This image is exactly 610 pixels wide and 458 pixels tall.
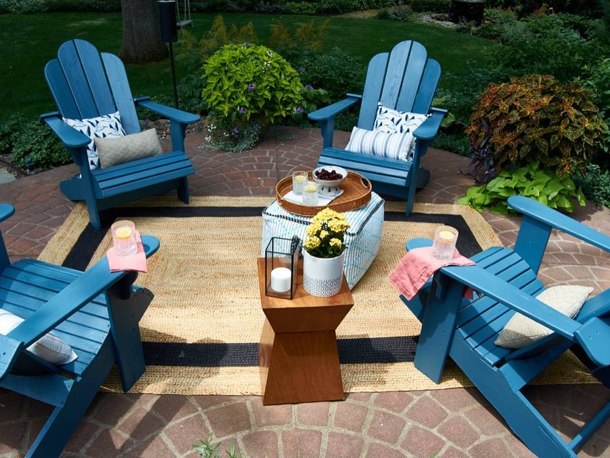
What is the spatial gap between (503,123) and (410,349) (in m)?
1.99

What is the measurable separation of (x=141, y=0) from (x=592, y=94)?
5.64 metres

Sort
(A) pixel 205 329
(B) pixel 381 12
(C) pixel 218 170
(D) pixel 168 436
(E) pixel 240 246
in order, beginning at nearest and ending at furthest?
1. (D) pixel 168 436
2. (A) pixel 205 329
3. (E) pixel 240 246
4. (C) pixel 218 170
5. (B) pixel 381 12

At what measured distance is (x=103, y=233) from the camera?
356cm

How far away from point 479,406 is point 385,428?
0.45 m

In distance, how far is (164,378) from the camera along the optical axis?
237cm

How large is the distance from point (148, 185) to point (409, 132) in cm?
196

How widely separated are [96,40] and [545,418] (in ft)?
29.4

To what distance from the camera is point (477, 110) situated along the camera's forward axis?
406 cm

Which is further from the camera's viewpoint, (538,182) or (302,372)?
(538,182)

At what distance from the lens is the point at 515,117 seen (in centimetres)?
372

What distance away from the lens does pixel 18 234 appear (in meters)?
3.48

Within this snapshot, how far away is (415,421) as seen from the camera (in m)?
2.20

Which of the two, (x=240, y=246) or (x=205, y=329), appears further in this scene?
(x=240, y=246)

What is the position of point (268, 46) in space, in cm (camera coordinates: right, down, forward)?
(-46, -228, 652)

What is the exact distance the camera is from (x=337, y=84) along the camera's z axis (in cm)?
594

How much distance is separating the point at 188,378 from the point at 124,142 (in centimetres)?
202

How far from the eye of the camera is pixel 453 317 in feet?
7.18

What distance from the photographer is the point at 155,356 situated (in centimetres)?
250

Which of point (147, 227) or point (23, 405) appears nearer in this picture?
point (23, 405)

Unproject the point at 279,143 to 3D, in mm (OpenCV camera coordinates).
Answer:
(-252, -842, 5113)

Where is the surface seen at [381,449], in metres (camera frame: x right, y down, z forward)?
(0.30, 0.87, 2.06)

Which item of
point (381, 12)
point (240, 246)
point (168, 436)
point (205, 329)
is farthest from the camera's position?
point (381, 12)
